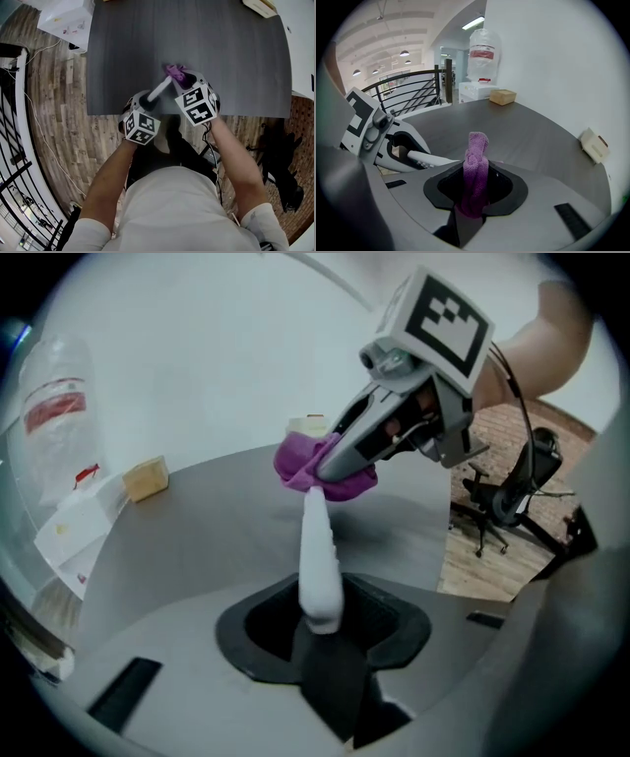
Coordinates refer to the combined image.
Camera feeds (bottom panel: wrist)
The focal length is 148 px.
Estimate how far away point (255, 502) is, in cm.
22.7
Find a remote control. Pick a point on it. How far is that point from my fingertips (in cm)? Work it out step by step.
Where the fingertips would meet: at (327, 571), depth: about 11.0 cm
Remote control: at (319, 558), depth: about 7.3 cm
Forward = object depth - fingertip depth = 7.3 - 11.0 = -3.7 cm
Right of the fingertips: about -0.7 cm
Down from the fingertips: about -2.5 cm
Total distance = sqrt(forward^2 + right^2 + down^2) = sqrt((-3.7)^2 + (-0.7)^2 + (-2.5)^2) = 4.5 cm
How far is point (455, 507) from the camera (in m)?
1.334
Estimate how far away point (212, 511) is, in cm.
20.7
